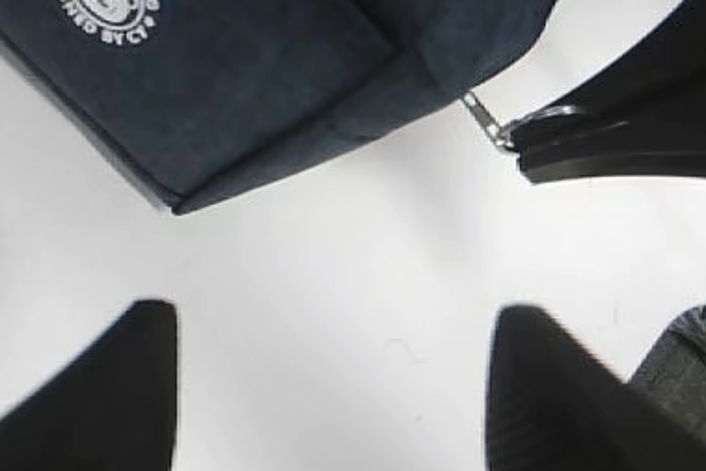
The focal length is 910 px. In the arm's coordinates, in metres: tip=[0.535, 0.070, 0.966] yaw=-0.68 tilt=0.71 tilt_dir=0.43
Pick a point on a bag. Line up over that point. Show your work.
Bag: at (252, 8)
Going straight down, the gripper lands at: (115, 384)
Offset right in the image ≈ 0.009 m
Offset up in the image ≈ 0.089 m
Image right, in the arm's axes = (cos(yaw), sin(yaw)) = (cos(-0.68), sin(-0.68)) = (0.778, -0.629)
Image up, in the arm's axes = (-sin(yaw), cos(yaw)) = (0.629, 0.778)
Move = offset right × image right + offset up × image up = 0.009 × (0.778, -0.629) + 0.089 × (0.629, 0.778) = (0.063, 0.064) m
New position = tip + move = (0.535, 0.070) + (0.063, 0.064) = (0.598, 0.134) m
Distance to move = √(0.063² + 0.064²) = 0.090 m
Lined up to begin with (within 0.02 m)? 0.090 ≥ 0.02, so no
